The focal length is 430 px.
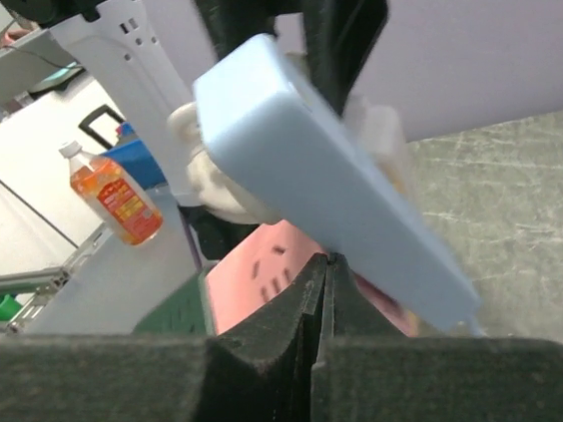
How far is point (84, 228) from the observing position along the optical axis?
279.0cm

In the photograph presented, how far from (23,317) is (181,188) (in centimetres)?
53.7

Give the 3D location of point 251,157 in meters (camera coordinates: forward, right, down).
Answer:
(0.113, -0.007, -0.014)

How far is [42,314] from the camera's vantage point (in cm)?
79.6

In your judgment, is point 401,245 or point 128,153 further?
point 128,153

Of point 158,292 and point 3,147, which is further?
point 3,147

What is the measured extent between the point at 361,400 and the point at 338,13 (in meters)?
0.171

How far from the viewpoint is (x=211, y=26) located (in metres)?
0.179

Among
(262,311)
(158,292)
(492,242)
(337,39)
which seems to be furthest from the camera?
(158,292)

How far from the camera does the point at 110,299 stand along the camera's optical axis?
2.363 feet

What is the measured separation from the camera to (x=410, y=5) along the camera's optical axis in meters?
0.553

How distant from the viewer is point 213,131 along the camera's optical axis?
112 mm

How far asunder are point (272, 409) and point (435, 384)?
28 millimetres

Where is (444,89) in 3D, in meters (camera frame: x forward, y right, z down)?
(0.606, 0.239, -0.179)

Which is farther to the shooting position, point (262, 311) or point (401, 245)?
point (401, 245)

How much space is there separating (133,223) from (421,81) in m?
0.533

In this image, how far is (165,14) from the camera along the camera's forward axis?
69.7 cm

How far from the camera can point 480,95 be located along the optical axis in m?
0.589

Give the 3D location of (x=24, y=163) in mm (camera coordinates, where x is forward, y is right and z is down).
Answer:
(2584, -1394, -265)

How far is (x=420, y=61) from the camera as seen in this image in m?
0.595

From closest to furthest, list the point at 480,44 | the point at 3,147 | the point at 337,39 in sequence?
1. the point at 337,39
2. the point at 480,44
3. the point at 3,147

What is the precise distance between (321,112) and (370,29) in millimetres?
97

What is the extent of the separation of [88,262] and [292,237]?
785 millimetres
